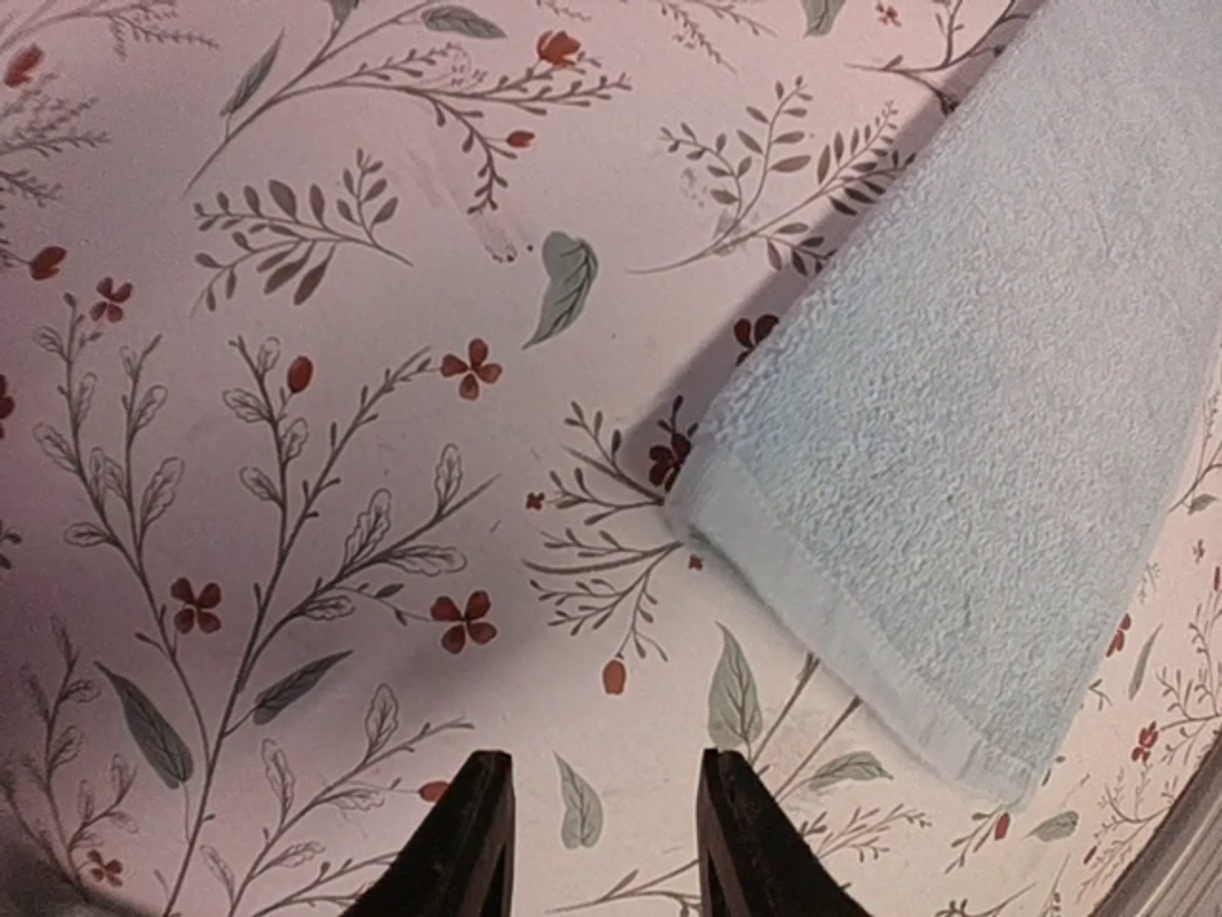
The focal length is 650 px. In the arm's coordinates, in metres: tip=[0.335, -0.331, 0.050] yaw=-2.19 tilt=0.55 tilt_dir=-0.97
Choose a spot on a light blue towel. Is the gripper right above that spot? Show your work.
Light blue towel: pixel (936, 472)
Spot straight below the gripper: (565, 695)
Error right in the picture ≈ 0.096 m
Error up in the picture ≈ 0.049 m
Picture right, in the arm's axes = (cos(yaw), sin(yaw)) = (cos(-2.19), sin(-2.19)) = (-0.580, -0.814)
Picture up, in the arm's axes = (-sin(yaw), cos(yaw)) = (0.814, -0.580)
Move = error right * picture right + error up * picture up = 0.096 * (-0.580, -0.814) + 0.049 * (0.814, -0.580) = (-0.016, -0.107) m
New position = tip + move = (0.335, -0.331) + (-0.016, -0.107) = (0.319, -0.438) m
Distance to move = sqrt((-0.016)^2 + (-0.107)^2) = 0.108 m
Lined up (within 0.02 m)? 0.108 >= 0.02, so no
